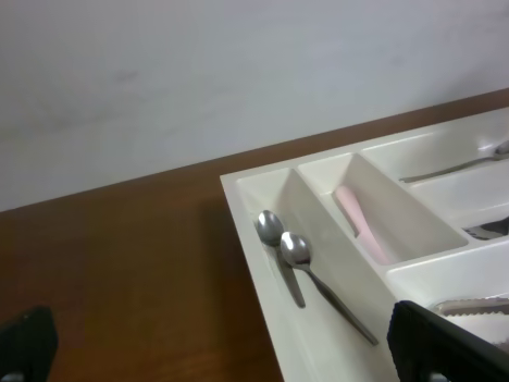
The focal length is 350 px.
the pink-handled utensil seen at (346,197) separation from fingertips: 371 mm.
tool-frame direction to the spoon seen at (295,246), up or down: Down.
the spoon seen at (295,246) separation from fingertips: 269 mm.
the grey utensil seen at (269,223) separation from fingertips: 305 mm.
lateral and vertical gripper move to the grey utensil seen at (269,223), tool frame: Right 49 mm and down 129 mm.
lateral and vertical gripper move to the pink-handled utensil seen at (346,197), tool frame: Right 149 mm and down 119 mm.
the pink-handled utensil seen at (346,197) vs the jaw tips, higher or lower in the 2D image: Higher.
